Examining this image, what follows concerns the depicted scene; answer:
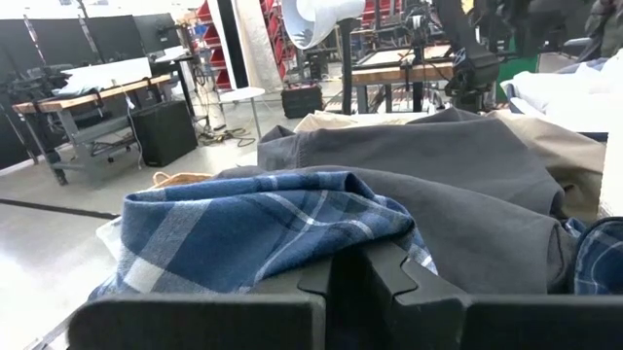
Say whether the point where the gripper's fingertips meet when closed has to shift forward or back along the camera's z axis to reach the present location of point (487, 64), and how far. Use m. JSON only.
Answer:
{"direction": "forward", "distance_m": 0.521}

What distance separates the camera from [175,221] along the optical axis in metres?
0.09

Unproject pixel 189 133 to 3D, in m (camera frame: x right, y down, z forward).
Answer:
(-1.400, -0.494, 3.534)

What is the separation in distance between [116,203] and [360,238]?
3058 mm

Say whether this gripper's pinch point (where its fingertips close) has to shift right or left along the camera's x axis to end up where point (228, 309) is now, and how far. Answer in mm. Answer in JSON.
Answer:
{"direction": "left", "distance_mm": 20}

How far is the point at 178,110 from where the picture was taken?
340.4 cm

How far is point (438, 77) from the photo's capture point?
4.747 feet

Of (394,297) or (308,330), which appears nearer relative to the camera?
(308,330)

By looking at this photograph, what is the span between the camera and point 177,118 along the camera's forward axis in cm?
340.8

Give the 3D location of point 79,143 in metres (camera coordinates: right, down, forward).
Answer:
(-2.225, -0.324, 2.958)

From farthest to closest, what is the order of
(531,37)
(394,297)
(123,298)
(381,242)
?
(531,37), (381,242), (394,297), (123,298)

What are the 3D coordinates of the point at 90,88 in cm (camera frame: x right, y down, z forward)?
(-215.4, -85.3, 300.0)

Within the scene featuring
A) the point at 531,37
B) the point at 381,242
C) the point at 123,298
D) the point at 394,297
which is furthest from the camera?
the point at 531,37

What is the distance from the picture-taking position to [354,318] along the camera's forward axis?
8.5 cm

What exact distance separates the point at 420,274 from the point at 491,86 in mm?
740

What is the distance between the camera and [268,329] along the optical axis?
0.116ft

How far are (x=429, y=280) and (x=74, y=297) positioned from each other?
221.4 cm

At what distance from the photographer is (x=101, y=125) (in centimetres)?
311.1

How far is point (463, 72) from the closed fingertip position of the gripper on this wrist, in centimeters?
65.9

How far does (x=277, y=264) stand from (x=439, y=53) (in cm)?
184.1

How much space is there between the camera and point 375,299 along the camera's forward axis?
7.0cm

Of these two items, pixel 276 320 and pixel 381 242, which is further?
pixel 381 242

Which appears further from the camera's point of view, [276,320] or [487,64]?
[487,64]

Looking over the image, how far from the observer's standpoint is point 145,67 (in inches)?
133.78

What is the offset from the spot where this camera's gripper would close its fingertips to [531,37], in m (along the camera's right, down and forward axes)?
(0.361, -0.259, 0.423)

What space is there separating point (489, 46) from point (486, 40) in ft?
0.05

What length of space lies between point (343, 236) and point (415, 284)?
0.077 feet
